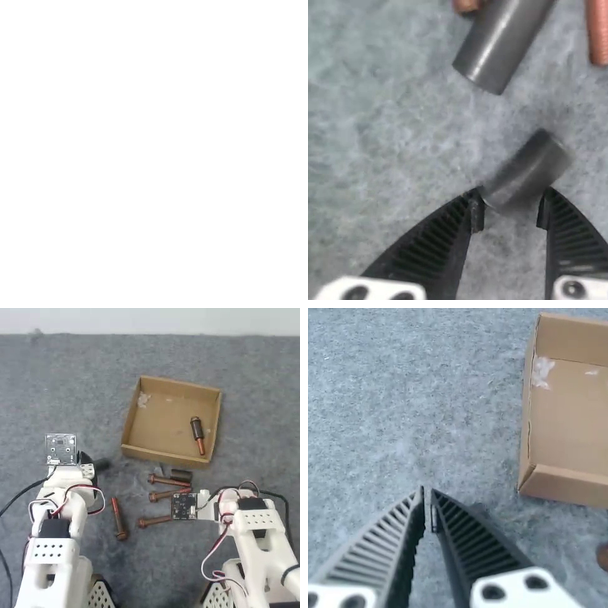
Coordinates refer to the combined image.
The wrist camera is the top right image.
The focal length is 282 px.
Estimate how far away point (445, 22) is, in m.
0.09
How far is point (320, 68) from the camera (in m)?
0.09
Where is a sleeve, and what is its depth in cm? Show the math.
Location: (530, 165)
Endpoints: (493, 209), (561, 142)
Apparent size = √((561 - 493)² + (209 - 142)²) = 95 px
True size ≈ 3.5 cm
Distance = focal length · true size / apparent size = 282 · 3.5 / 95 = 10.4 cm
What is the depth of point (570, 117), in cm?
11.5
